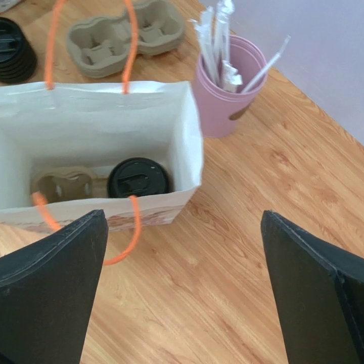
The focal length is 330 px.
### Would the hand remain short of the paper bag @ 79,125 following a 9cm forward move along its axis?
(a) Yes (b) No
(a)

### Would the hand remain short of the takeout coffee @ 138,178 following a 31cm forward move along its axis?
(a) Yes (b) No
(b)

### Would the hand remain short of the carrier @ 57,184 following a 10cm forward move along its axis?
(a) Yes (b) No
(a)

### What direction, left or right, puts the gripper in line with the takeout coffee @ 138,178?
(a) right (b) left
(b)

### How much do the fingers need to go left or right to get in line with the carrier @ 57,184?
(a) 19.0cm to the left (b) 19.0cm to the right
(a)

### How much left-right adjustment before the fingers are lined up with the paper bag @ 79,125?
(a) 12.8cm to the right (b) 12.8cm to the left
(b)

